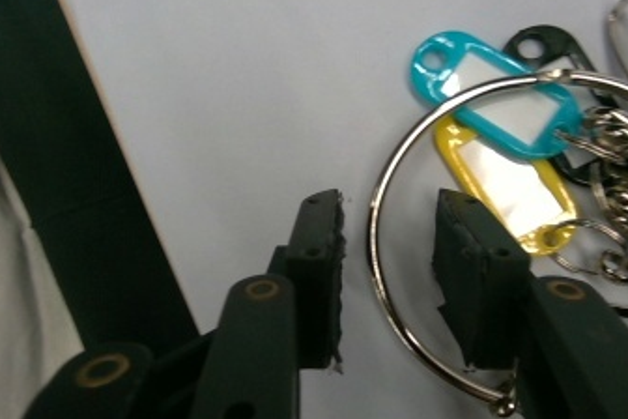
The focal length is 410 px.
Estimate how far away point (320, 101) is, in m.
0.122
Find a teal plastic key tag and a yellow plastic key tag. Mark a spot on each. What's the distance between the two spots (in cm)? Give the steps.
Teal plastic key tag: pixel (518, 118), depth ≈ 10.7 cm
Yellow plastic key tag: pixel (518, 186), depth ≈ 10.7 cm
Difference in the image plane ≈ 1.8 cm
Depth difference = 10.7 - 10.7 = 0.0 cm
Straight-line distance = √(difference in the image plane² + depth difference²) = √(1.8² + 0.0²) = 1.8 cm
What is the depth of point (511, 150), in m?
0.107
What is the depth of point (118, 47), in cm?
13.6
